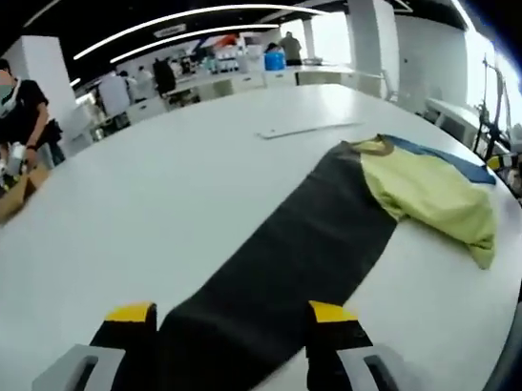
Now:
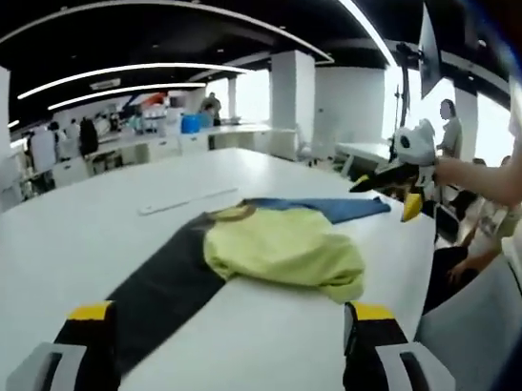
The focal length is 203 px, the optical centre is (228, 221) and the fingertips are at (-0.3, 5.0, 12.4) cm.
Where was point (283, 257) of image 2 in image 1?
[450, 207]
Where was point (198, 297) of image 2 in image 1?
[377, 240]
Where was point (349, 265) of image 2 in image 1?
[491, 230]
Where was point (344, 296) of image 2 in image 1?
[484, 261]
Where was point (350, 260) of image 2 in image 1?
[491, 225]
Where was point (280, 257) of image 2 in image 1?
[446, 205]
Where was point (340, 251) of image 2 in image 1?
[486, 212]
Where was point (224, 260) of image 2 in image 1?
[397, 199]
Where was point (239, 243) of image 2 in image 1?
[399, 182]
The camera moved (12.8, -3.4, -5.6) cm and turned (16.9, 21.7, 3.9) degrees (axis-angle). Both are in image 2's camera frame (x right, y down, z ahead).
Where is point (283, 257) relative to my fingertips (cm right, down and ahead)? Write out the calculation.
Same point in image 1: (450, 207)
Lens distortion: too large to triangulate
Depth by eye ≈ 28.2 cm
Right of the camera ≈ 7.9 cm
Down from the camera ≈ 5.3 cm
Offset = (right, down, depth) − fingertips = (7.9, 5.3, 28.2) − (-0.3, 5.0, 12.4) = (8.2, 0.3, 15.8) cm
Would the fingertips close on that exact spot? no
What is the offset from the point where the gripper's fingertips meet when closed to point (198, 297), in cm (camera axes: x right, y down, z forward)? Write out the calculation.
Same point in image 1: (377, 240)
Lens distortion: too large to triangulate
Depth by eye ≈ 26.4 cm
Right of the camera ≈ -4.1 cm
Down from the camera ≈ 10.5 cm
Offset = (right, down, depth) − fingertips = (-4.1, 10.5, 26.4) − (-0.3, 5.0, 12.4) = (-3.8, 5.5, 14.0) cm
Would the fingertips close on that exact spot? no
